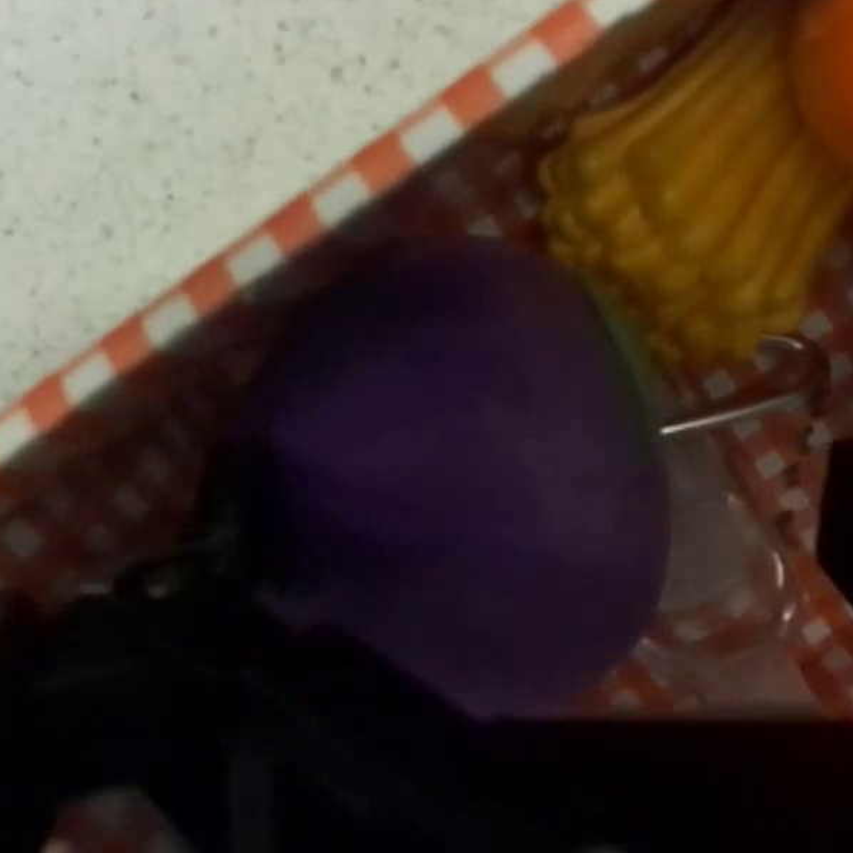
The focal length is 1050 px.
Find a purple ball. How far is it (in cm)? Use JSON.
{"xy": [448, 470], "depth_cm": 14.0}
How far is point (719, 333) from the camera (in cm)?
18.7
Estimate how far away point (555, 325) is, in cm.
15.1
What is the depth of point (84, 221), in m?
0.201
